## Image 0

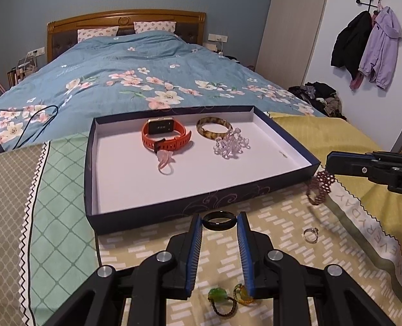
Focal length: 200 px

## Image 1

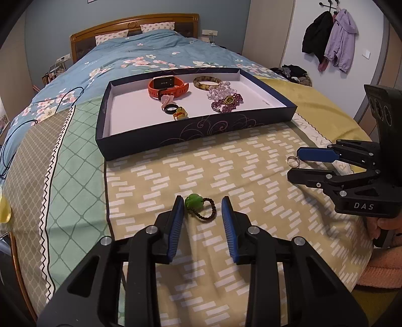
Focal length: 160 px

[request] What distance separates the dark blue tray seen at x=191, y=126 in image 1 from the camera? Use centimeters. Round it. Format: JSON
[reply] {"estimate_cm": 17}
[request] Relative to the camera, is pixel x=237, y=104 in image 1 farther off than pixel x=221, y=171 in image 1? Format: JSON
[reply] {"estimate": true}
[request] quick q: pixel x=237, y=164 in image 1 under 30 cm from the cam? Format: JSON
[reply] {"estimate": true}
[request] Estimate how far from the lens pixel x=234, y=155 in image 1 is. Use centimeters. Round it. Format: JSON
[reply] {"estimate_cm": 17}
